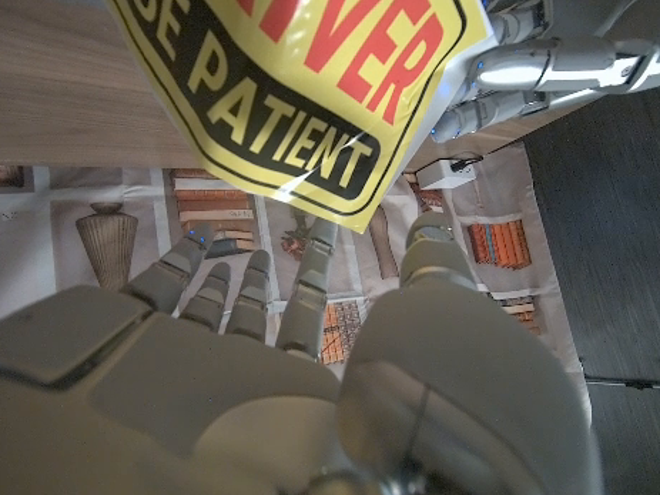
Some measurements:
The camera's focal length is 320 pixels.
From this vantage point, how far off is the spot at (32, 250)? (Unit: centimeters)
Approximately 35.9 centimeters.
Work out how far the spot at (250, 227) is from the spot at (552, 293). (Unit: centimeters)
Approximately 86.7 centimeters.
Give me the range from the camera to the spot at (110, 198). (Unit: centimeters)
Approximately 42.2 centimeters.
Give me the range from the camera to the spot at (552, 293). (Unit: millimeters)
Approximately 964 millimeters.
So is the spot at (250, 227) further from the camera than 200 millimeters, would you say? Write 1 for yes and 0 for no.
1
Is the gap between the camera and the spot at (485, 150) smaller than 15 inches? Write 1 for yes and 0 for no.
0
